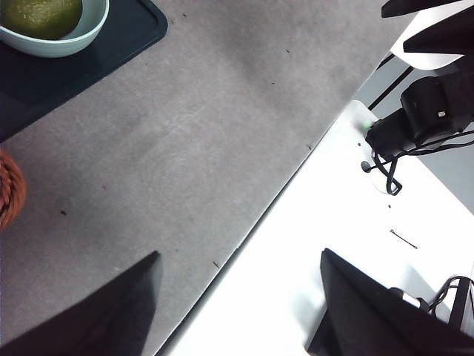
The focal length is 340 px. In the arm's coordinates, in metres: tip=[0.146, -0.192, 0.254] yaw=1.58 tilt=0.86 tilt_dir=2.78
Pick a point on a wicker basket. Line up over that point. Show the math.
Wicker basket: at (12, 181)
Going straight down, the gripper lands at: (146, 305)
Gap right in the image ≈ -0.118 m
Gap up in the image ≈ 0.080 m
Image right, in the arm's axes = (cos(yaw), sin(yaw)) = (cos(1.58), sin(1.58)) = (-0.009, 1.000)
Image up, in the arm's axes = (-sin(yaw), cos(yaw)) = (-1.000, -0.009)
Move = gap right × image right + gap up × image up = -0.118 × (-0.009, 1.000) + 0.080 × (-1.000, -0.009) = (-0.079, -0.119) m
Goal = tip + move = (0.146, -0.192) + (-0.079, -0.119) = (0.067, -0.311) m
Length of the move = √((-0.079)² + (-0.119)²) = 0.143 m
Lined up before the move (within 0.02 m)? 0.143 ≥ 0.02, so no
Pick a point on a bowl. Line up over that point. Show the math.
Bowl: at (69, 46)
Going straight down, the gripper lands at: (146, 305)
Gap right in the image ≈ -0.109 m
Gap up in the image ≈ 0.232 m
Image right, in the arm's axes = (cos(yaw), sin(yaw)) = (cos(1.58), sin(1.58)) = (-0.009, 1.000)
Image up, in the arm's axes = (-sin(yaw), cos(yaw)) = (-1.000, -0.009)
Move = gap right × image right + gap up × image up = -0.109 × (-0.009, 1.000) + 0.232 × (-1.000, -0.009) = (-0.231, -0.111) m
Goal = tip + move = (0.146, -0.192) + (-0.231, -0.111) = (-0.085, -0.303) m
Length of the move = √((-0.231)² + (-0.111)²) = 0.256 m
Lined up before the move (within 0.02 m)? 0.256 ≥ 0.02, so no
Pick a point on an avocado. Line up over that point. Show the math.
Avocado: at (38, 18)
Going straight down, the gripper lands at: (146, 305)
Gap right in the image ≈ -0.143 m
Gap up in the image ≈ 0.259 m
Image right, in the arm's axes = (cos(yaw), sin(yaw)) = (cos(1.58), sin(1.58)) = (-0.009, 1.000)
Image up, in the arm's axes = (-sin(yaw), cos(yaw)) = (-1.000, -0.009)
Move = gap right × image right + gap up × image up = -0.143 × (-0.009, 1.000) + 0.259 × (-1.000, -0.009) = (-0.258, -0.145) m
Goal = tip + move = (0.146, -0.192) + (-0.258, -0.145) = (-0.112, -0.337) m
Length of the move = √((-0.258)² + (-0.145)²) = 0.296 m
Lined up before the move (within 0.02 m)? 0.296 ≥ 0.02, so no
